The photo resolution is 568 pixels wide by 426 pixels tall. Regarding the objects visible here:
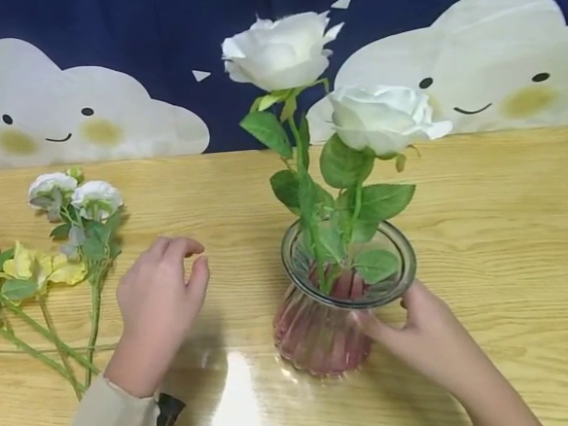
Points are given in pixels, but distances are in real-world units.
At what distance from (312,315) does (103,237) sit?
28.2 cm

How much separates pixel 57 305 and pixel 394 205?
443mm

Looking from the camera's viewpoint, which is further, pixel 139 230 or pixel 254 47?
pixel 139 230

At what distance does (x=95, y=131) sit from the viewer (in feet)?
2.209

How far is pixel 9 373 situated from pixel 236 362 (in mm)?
278

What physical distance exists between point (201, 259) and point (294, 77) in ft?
0.677

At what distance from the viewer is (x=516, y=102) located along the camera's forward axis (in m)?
0.733

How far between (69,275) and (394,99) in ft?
1.557

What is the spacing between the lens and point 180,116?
0.669m

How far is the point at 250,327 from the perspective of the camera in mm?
582

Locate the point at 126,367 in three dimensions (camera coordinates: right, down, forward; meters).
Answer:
(-0.122, 0.136, 0.356)

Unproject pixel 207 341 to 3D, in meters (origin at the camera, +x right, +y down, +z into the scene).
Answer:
(-0.091, 0.171, 0.563)

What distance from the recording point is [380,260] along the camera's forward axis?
0.425 m

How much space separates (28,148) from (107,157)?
0.429ft

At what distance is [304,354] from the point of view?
1.703 feet

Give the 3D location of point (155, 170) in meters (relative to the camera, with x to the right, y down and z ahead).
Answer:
(-0.206, -0.076, 0.737)

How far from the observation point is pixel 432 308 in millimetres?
412

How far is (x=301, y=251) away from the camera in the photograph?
425 mm

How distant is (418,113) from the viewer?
0.346 m
